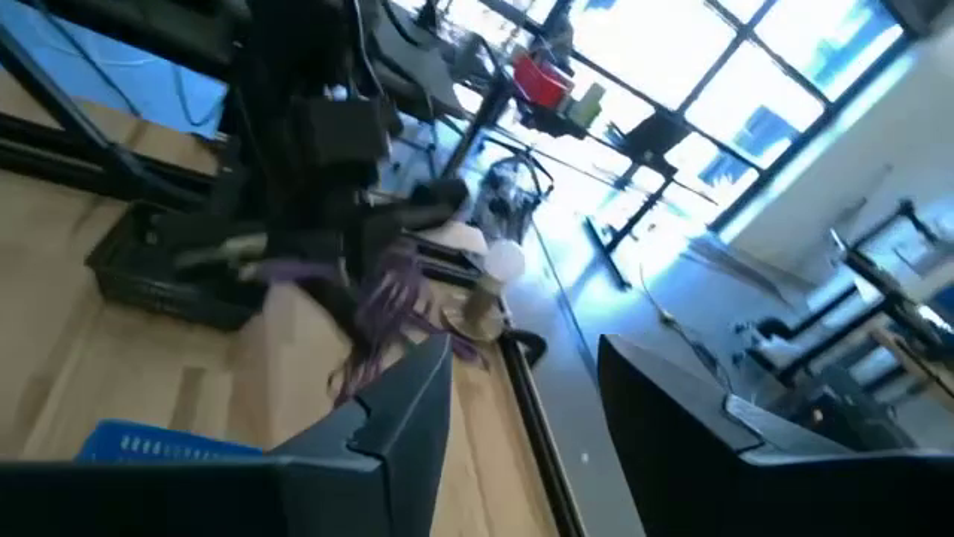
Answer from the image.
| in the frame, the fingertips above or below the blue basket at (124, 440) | above |
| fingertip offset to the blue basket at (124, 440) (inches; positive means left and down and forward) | (+11.2, +7.5, +7.7) |
